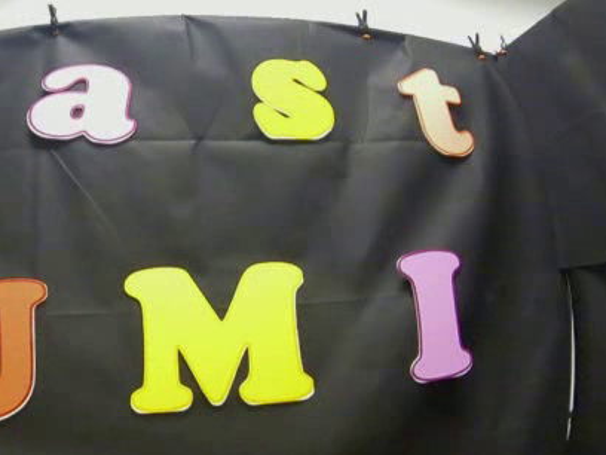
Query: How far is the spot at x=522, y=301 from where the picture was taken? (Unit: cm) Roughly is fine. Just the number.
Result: 94
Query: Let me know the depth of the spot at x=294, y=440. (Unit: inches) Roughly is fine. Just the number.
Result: 29
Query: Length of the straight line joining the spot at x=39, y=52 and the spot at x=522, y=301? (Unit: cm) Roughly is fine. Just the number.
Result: 116
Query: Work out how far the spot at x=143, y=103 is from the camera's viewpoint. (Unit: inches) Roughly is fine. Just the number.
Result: 34
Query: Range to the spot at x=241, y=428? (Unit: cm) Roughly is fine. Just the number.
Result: 71
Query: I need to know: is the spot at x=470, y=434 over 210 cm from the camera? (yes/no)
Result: no
